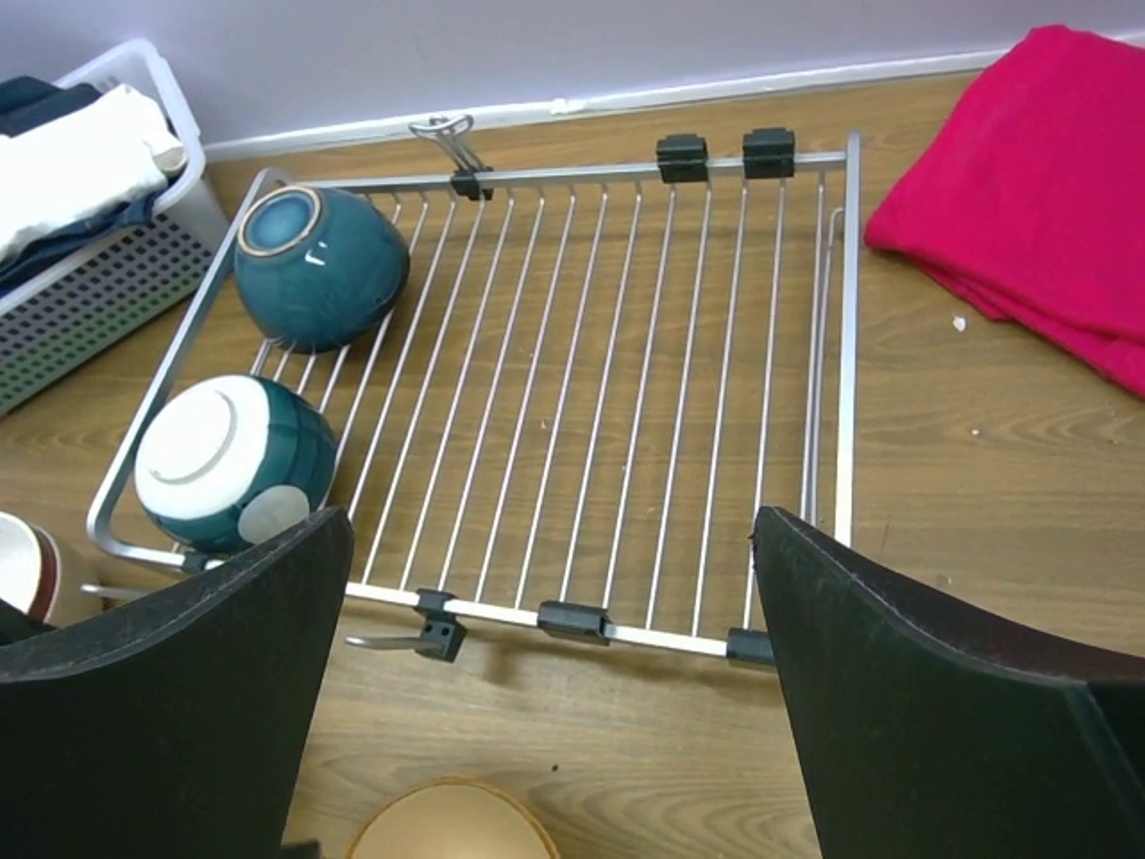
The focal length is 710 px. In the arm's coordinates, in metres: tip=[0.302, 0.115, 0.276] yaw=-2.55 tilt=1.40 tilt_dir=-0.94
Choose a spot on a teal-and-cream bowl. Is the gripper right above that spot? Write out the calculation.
Teal-and-cream bowl: at (233, 462)
Spot straight below the gripper: (692, 711)
Offset right in the picture ≈ -0.229 m
Offset up in the picture ≈ 0.125 m
Picture right, in the arm's axes = (cos(yaw), sin(yaw)) = (cos(-2.55), sin(-2.55)) = (-0.830, -0.558)
Picture up, in the arm's axes = (-sin(yaw), cos(yaw)) = (0.558, -0.830)
Move = offset right * picture right + offset up * picture up = -0.229 * (-0.830, -0.558) + 0.125 * (0.558, -0.830) = (0.260, 0.024) m
New position = tip + move = (0.302, 0.115) + (0.260, 0.024) = (0.562, 0.139) m
Length of the move = sqrt(0.260^2 + 0.024^2) = 0.261 m
Lined up (within 0.02 m)? 0.261 >= 0.02, so no
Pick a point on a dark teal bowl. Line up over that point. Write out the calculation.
Dark teal bowl: at (322, 271)
Spot straight below the gripper: (692, 711)
Offset right in the picture ≈ -0.199 m
Offset up in the picture ≈ 0.260 m
Picture right, in the arm's axes = (cos(yaw), sin(yaw)) = (cos(-2.55), sin(-2.55)) = (-0.830, -0.558)
Picture up, in the arm's axes = (-sin(yaw), cos(yaw)) = (0.558, -0.830)
Move = offset right * picture right + offset up * picture up = -0.199 * (-0.830, -0.558) + 0.260 * (0.558, -0.830) = (0.310, -0.105) m
New position = tip + move = (0.302, 0.115) + (0.310, -0.105) = (0.612, 0.010) m
Length of the move = sqrt(0.310^2 + (-0.105)^2) = 0.327 m
Lined up before moving (within 0.02 m)? 0.327 >= 0.02, so no
